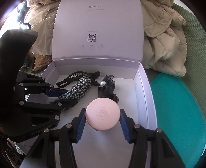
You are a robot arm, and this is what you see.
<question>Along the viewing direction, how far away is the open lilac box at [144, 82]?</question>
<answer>Around 5.2 in.</answer>
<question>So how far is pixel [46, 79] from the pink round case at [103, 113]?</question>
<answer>roughly 6.2 in</answer>
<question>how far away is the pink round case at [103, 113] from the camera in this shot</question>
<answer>About 4.2 in.</answer>
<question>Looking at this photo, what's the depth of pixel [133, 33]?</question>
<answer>Roughly 5.0 in.</answer>
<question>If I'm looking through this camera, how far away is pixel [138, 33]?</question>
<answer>Its depth is about 4.9 in.</answer>
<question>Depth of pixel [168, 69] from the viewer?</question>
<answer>About 7.3 in.</answer>
